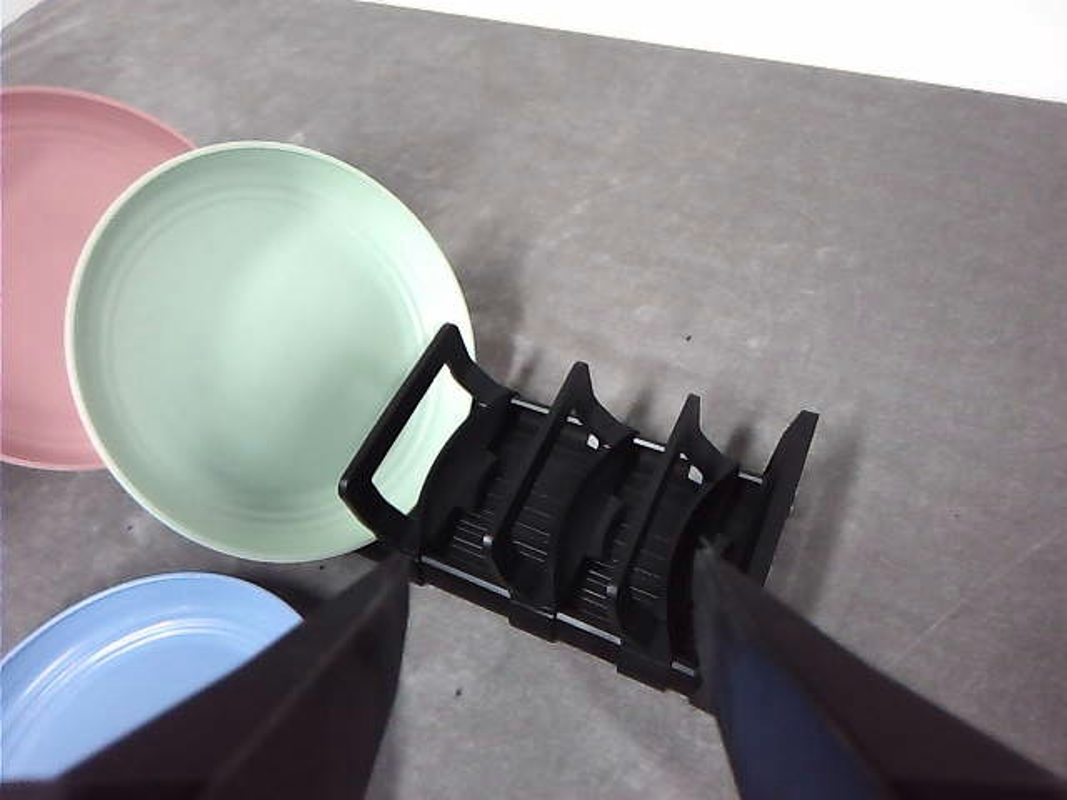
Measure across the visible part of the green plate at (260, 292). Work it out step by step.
Physical size ≈ 19.2 cm
Opposite edges: (163, 520), (345, 164)
Size in the image = sqrt((345 - 163)^2 + (520 - 164)^2) = 400 px
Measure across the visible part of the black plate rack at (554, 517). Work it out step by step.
Physical size ≈ 18.4 cm
Opposite edges: (377, 422), (771, 563)
Size in the image = sqrt((771 - 377)^2 + (563 - 422)^2) = 418 px
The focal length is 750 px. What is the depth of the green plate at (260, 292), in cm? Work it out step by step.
Depth = focal length * physical size / size in the image = 750 * 19.2 / 400 = 36.0 cm
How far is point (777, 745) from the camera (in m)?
0.086
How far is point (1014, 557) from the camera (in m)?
0.358
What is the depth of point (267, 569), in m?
0.401
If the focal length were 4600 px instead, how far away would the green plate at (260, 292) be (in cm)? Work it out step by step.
Depth = focal length * physical size / size in the image = 4600 * 19.2 / 400 = 220.8 cm
